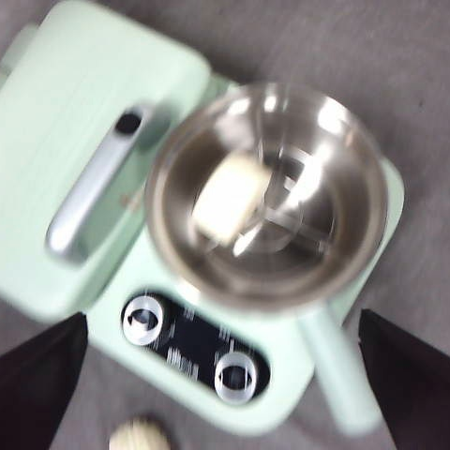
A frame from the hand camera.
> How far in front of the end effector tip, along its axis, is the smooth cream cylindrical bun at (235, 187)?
0.172 m.
